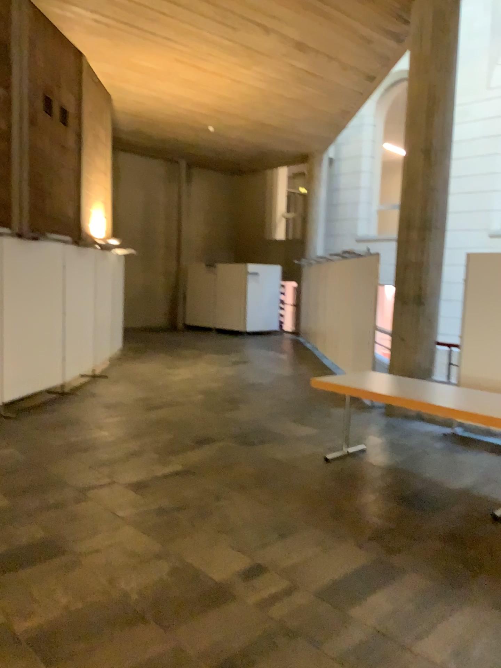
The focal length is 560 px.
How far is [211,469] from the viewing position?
4.54 m

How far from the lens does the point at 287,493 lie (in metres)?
4.14

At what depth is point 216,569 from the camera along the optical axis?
3041 millimetres

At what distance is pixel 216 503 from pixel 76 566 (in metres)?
1.14

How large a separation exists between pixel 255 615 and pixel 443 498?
6.95 feet

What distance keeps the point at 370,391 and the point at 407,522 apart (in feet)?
3.76

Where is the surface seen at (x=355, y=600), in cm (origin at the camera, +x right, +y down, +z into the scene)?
(53, 138, 280)

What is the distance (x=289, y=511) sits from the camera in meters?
3.82

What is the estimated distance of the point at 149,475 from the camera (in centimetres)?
438

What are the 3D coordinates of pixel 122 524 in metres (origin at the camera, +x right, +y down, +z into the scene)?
(-0.81, 1.26, 3.54)

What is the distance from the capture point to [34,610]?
8.56ft

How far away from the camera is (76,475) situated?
432cm

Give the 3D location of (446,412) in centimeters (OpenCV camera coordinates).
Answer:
(143, 62, 404)

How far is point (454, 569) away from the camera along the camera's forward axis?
315 cm

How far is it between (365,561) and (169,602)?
1162 millimetres

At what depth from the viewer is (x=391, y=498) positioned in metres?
4.14
